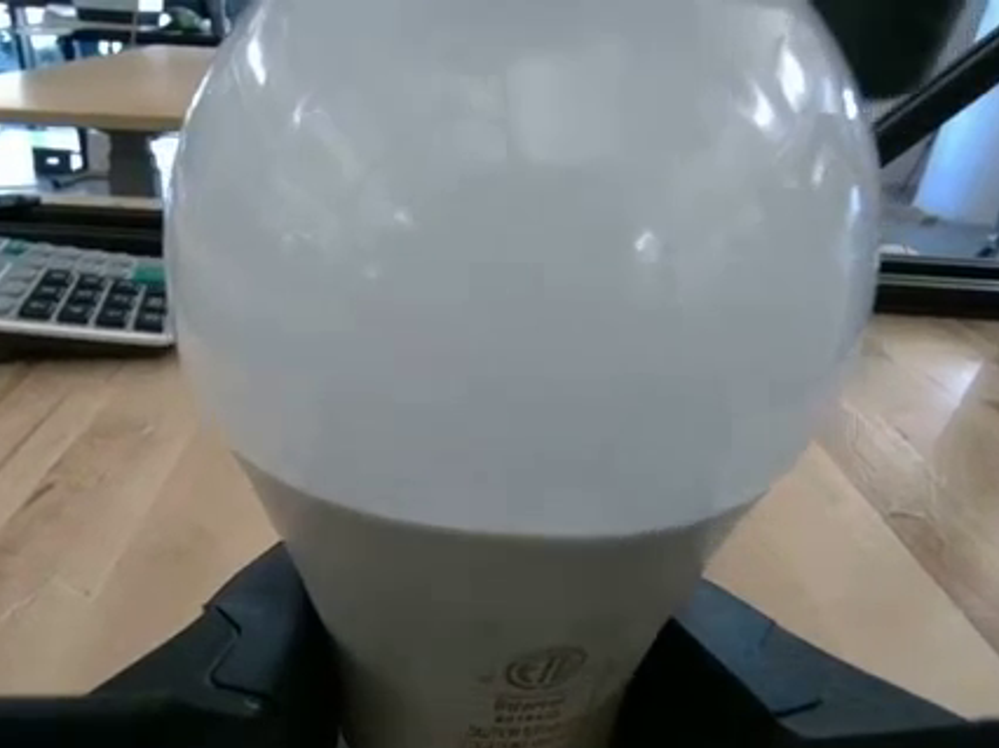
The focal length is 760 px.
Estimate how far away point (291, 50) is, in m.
0.057
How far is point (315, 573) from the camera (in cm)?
7.0
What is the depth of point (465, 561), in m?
0.059
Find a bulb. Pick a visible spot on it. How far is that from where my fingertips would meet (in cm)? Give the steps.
Where the fingertips would meet: pixel (470, 562), depth ≈ 11.0 cm
Bulb: pixel (521, 247), depth ≈ 5.3 cm
Forward = object depth - fingertip depth = 5.3 - 11.0 = -5.7 cm
Right of the fingertips ≈ -0.2 cm
Down from the fingertips ≈ -3.2 cm
Straight-line distance = √(forward² + right² + down²) = √((-5.7)² + (-0.2)² + (-3.2)²) = 6.5 cm
